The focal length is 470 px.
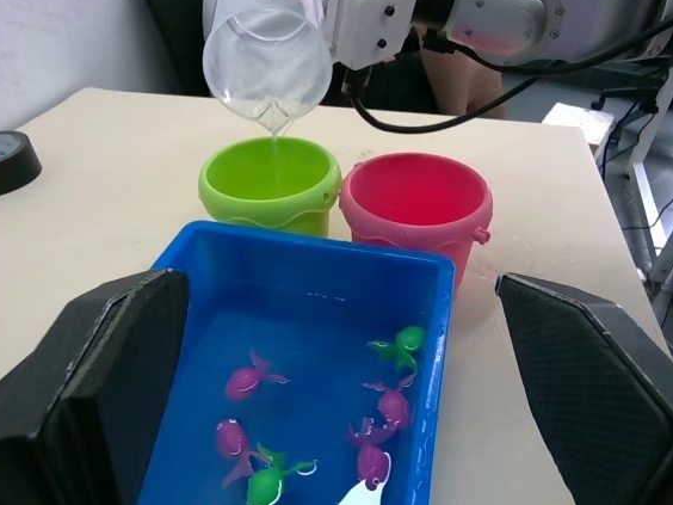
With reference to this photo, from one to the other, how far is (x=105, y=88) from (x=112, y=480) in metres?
0.983

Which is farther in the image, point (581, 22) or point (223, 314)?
point (223, 314)

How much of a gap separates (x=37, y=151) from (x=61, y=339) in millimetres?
754

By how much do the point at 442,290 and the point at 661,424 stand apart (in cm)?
23.4

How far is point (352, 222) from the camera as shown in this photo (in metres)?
0.355

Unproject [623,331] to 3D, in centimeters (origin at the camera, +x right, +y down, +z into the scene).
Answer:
(4.1, 1.1, 6.7)

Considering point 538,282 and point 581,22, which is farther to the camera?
point 581,22

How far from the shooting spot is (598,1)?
0.286m

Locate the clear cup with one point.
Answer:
[266, 51]

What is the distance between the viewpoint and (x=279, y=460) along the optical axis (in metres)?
0.273

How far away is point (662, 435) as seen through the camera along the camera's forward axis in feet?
0.183

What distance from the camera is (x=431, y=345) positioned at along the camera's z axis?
257mm

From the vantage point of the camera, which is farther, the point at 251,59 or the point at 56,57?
the point at 56,57

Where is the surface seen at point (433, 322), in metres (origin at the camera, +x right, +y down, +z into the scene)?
(0.055, 0.040, 0.268)

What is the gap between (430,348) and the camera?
256 mm

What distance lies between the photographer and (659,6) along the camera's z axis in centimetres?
29.0

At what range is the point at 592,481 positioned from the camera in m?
0.068

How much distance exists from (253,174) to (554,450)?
395 millimetres
